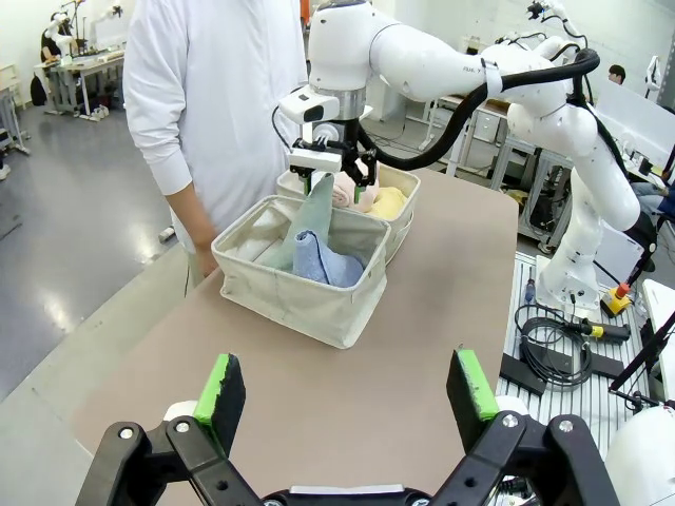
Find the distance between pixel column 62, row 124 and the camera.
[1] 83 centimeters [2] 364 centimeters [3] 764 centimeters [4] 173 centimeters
2
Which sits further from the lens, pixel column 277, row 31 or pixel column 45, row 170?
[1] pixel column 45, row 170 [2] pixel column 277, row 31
1
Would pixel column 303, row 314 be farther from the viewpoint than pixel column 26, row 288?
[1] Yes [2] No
2
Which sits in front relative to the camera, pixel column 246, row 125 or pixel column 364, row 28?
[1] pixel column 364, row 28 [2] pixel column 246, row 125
1
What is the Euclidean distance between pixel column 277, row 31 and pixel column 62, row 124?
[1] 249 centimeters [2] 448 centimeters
2
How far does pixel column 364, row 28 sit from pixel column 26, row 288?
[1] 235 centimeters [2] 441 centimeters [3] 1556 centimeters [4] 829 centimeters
1
